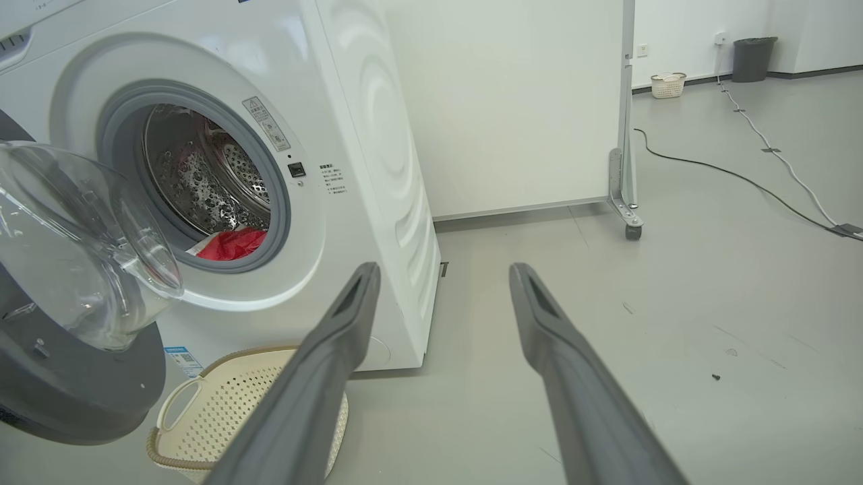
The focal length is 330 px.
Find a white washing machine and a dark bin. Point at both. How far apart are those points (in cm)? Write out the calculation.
White washing machine: pixel (226, 96), depth: about 46.7 cm
Dark bin: pixel (753, 49), depth: about 213.9 cm
Offset across the image: about 278.4 cm
Depth offset = 213.9 - 46.7 = 167.2 cm
Distance = sqrt(offset across the image^2 + depth offset^2) = sqrt(278.4^2 + 167.2^2) = 324.7 cm
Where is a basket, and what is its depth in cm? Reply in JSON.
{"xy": [187, 443], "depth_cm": 56.8}
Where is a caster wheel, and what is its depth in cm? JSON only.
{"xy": [634, 231], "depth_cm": 98.2}
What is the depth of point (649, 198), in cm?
119.9
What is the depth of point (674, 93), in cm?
238.9
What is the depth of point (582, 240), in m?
1.061
